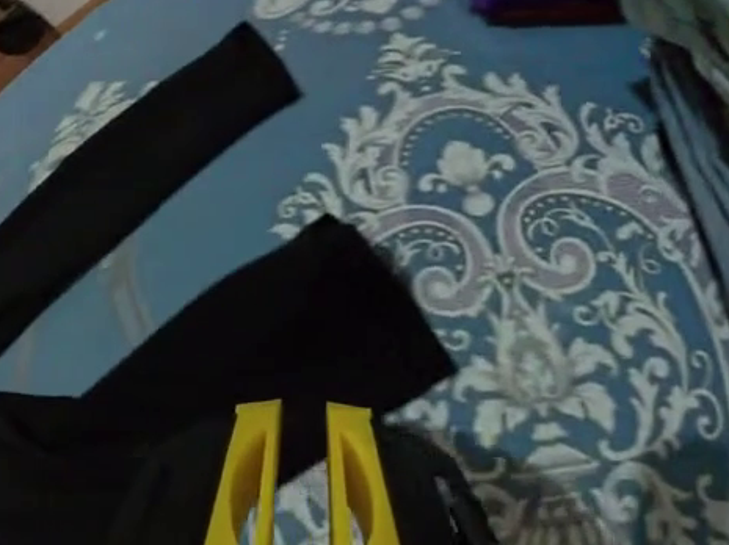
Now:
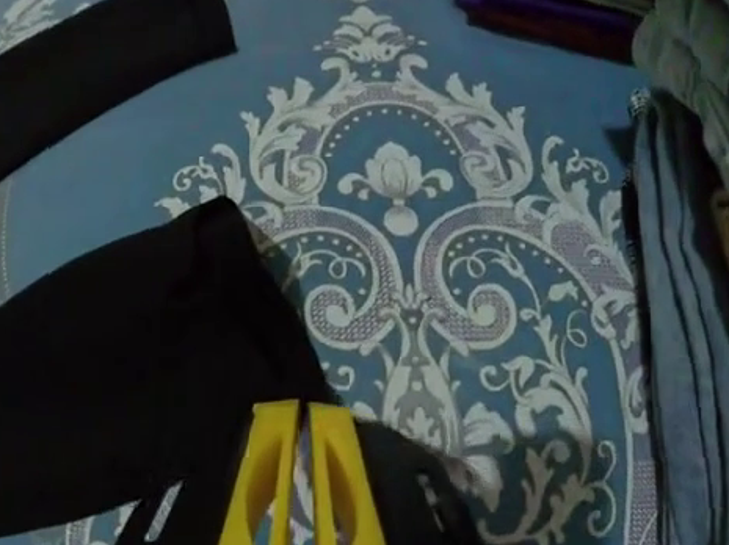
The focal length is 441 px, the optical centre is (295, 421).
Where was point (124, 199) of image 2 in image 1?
[240, 233]
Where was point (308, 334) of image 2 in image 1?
[421, 310]
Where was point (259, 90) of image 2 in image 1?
[332, 123]
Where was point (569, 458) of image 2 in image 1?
[669, 372]
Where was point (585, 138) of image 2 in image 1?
[614, 97]
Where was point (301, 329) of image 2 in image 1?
[415, 307]
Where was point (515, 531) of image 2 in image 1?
[634, 446]
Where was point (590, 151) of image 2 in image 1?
[621, 106]
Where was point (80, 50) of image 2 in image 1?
[164, 121]
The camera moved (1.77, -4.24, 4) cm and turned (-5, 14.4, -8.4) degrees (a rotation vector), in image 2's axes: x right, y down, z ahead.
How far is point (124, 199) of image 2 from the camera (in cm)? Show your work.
In image 1: (240, 233)
Lens distortion: too large to triangulate
Depth ≈ 28.8 cm
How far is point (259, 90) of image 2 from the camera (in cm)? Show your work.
In image 1: (332, 123)
Lens distortion: too large to triangulate
Depth ≈ 27.5 cm
